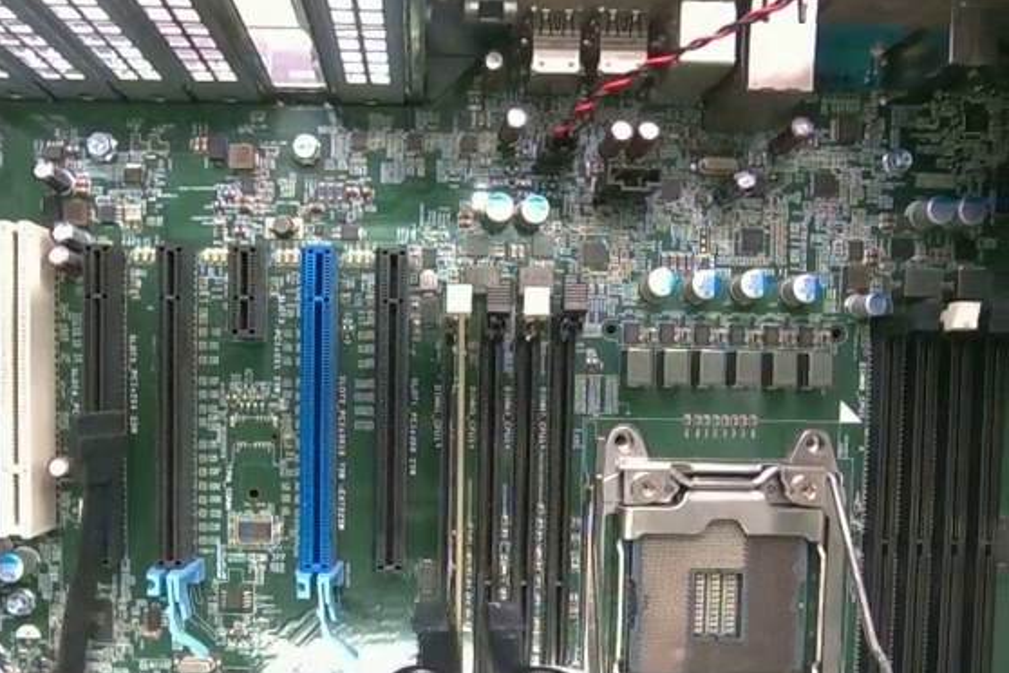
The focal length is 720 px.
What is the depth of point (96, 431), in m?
0.183
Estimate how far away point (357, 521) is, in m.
0.208
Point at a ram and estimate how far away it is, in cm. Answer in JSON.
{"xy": [462, 436], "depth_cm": 20.4}
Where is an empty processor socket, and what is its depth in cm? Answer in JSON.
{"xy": [722, 590], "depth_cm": 20.8}
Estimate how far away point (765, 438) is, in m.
0.208
